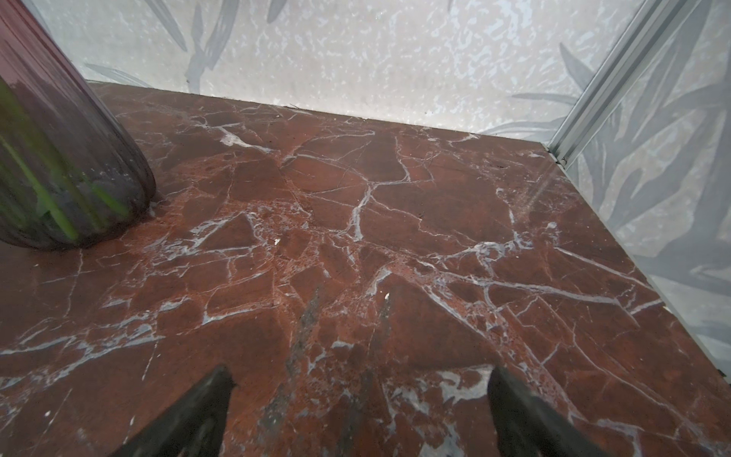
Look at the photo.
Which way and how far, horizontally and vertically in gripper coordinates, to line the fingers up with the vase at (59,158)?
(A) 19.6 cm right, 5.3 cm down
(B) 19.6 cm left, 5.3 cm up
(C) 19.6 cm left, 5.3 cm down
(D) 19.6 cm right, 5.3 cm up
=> B
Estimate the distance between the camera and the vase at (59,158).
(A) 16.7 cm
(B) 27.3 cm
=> A
